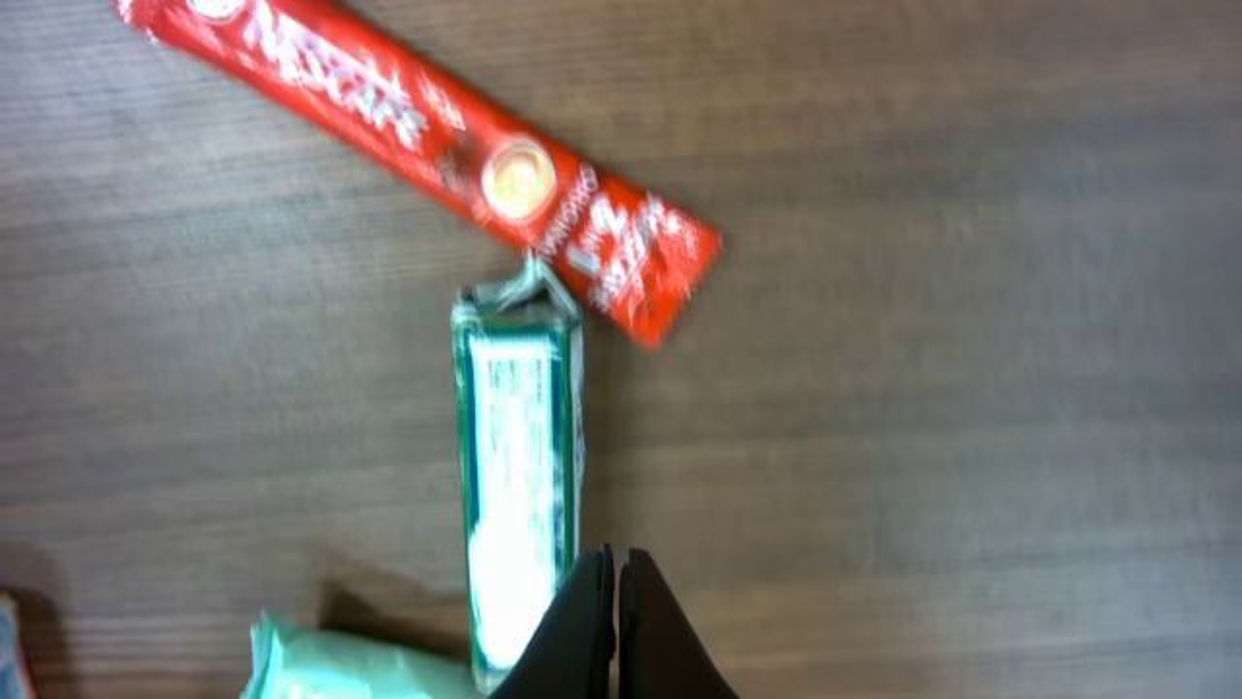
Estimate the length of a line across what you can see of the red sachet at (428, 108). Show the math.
Physical size ≈ 2.7 cm
Edges: (392, 168), (449, 76)
Apparent size = √((449 − 392)² + (168 − 76)²) = 108 px
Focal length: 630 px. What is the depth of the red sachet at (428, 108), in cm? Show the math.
Distance = focal length × physical size / apparent size = 630 × 2.7 / 108 = 15.8 cm
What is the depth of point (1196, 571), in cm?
18.6
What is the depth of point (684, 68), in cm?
15.9
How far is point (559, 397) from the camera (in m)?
0.144
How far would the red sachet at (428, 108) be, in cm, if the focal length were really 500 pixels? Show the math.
Distance = focal length × physical size / apparent size = 500 × 2.7 / 108 = 12.5 cm
